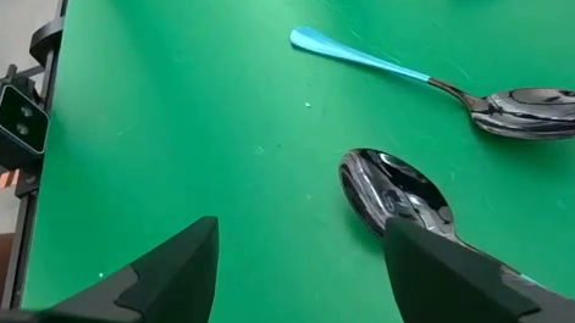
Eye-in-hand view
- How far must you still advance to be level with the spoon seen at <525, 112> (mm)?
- 101 millimetres or so.
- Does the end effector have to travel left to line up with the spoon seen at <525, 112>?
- no
